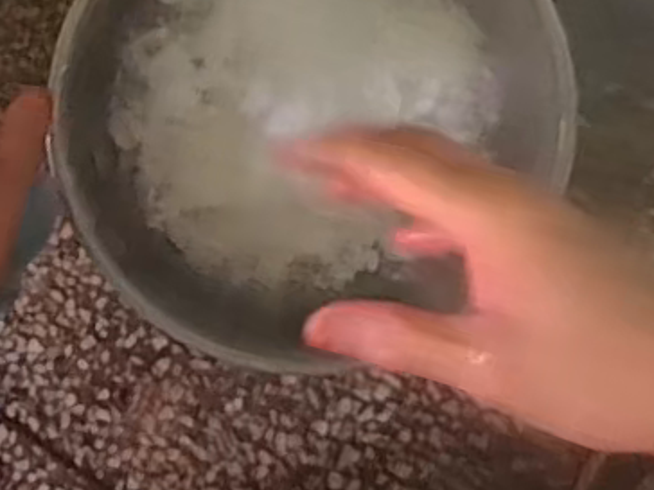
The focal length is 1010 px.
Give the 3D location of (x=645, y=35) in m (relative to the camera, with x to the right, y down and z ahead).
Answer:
(0.193, -0.132, 0.665)

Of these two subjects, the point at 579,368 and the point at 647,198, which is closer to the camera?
the point at 579,368

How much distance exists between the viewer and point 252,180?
610 millimetres

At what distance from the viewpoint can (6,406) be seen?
67.0 cm

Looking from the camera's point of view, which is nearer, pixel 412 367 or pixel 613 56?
pixel 412 367

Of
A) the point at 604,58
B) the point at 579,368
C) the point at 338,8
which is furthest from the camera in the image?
the point at 604,58

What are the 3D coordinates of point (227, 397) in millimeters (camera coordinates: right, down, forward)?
(-67, 100, 676)

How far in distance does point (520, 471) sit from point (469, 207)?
381 mm

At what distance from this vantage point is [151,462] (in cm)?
68.1

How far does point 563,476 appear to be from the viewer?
0.681 meters

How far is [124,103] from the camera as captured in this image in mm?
621

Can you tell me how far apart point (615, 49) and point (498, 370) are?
400 millimetres

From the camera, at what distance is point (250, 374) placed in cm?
67.3

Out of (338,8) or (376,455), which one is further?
(376,455)

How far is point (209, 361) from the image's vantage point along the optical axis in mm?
672

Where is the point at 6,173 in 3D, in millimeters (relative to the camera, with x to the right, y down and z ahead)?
(-135, -30, 409)

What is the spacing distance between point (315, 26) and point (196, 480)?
0.309 metres

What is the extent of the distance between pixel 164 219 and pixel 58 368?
13.3 cm

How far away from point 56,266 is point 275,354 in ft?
0.513

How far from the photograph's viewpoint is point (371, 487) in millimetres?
687

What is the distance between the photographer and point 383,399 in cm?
67.8

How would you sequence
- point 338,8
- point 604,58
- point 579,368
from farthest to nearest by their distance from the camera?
point 604,58 > point 338,8 > point 579,368

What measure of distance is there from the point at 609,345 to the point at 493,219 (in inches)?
2.00
